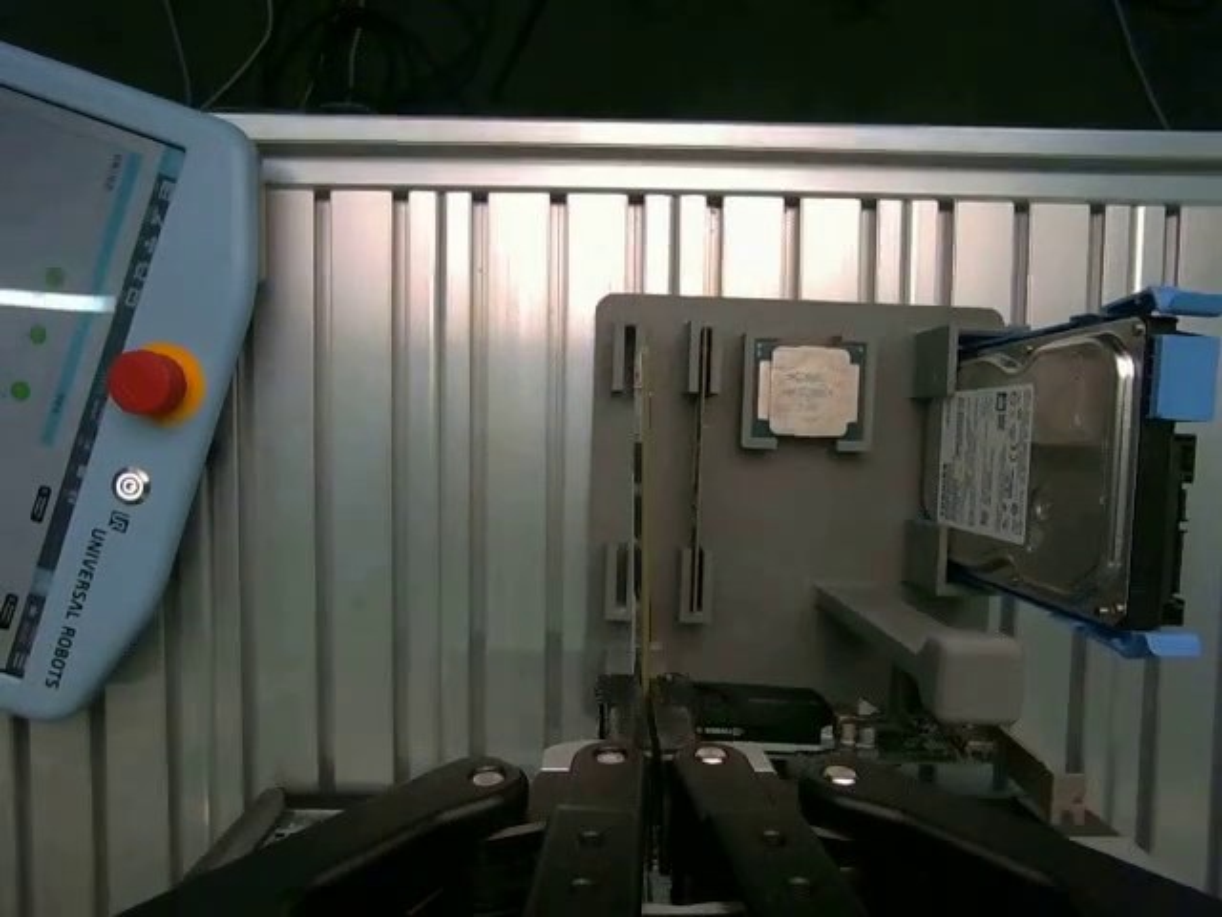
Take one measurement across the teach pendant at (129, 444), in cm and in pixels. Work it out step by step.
Actual span ≈ 25.7 cm
Edge pixels: (129, 88), (129, 644)
Span in pixels = 644 - 88 = 556 px
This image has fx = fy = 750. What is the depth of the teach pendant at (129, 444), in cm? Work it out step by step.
Distance from the camera = focal length × actual span / span in pixels = 750 × 25.7 / 556 = 34.7 cm
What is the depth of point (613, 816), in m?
0.090
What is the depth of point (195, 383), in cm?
34.3
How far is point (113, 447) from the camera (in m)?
0.345
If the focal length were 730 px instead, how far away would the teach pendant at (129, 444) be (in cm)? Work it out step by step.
Distance from the camera = focal length × actual span / span in pixels = 730 × 25.7 / 556 = 33.7 cm
